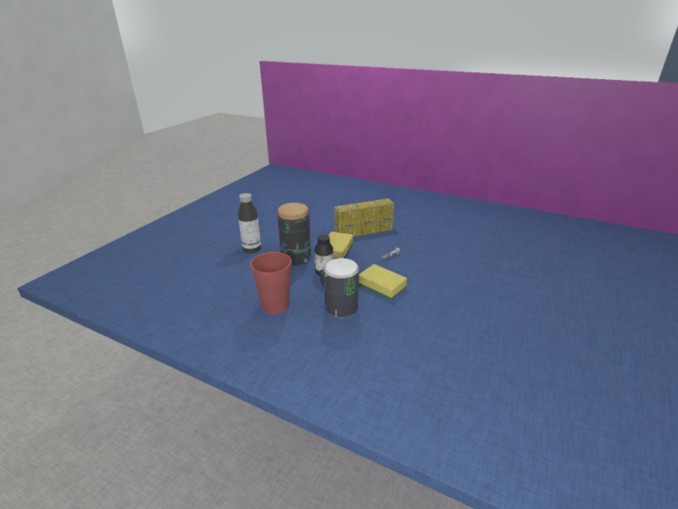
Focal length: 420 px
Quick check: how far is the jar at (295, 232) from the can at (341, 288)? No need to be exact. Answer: ~24 cm.
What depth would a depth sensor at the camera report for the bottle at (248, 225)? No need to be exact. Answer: ~110 cm.
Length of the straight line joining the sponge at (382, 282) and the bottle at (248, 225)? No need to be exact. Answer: ~39 cm.
